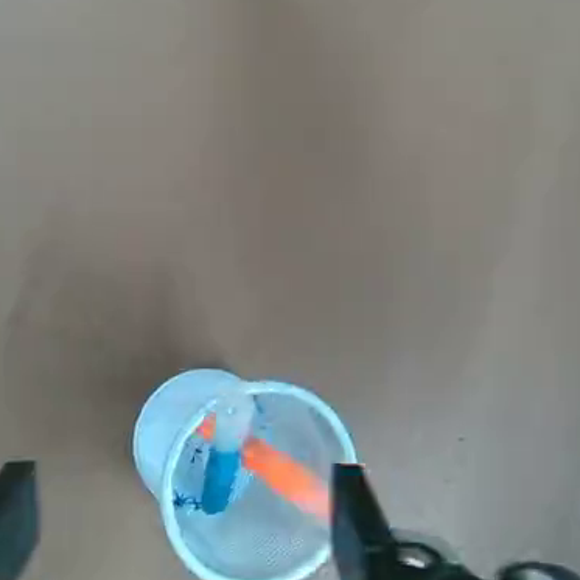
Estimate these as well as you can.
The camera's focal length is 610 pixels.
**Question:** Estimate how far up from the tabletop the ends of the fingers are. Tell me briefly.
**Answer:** I'd estimate 188 mm.

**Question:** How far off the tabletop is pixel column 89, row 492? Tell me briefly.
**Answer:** Its height is 0 mm.

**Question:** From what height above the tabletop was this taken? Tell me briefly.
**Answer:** The camera is at 341 mm.

